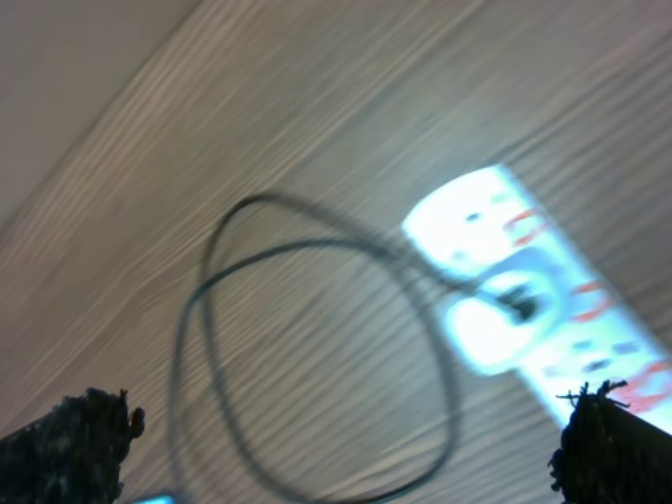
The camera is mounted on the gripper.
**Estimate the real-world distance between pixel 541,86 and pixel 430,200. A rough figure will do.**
roughly 10 centimeters

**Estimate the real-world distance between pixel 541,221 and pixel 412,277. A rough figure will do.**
roughly 9 centimeters

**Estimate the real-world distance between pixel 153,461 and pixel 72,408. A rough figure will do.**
roughly 38 centimeters

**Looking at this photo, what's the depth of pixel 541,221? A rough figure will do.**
roughly 26 centimeters

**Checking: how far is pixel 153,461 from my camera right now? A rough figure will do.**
roughly 41 centimeters

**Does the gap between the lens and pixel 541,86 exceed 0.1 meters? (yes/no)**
yes

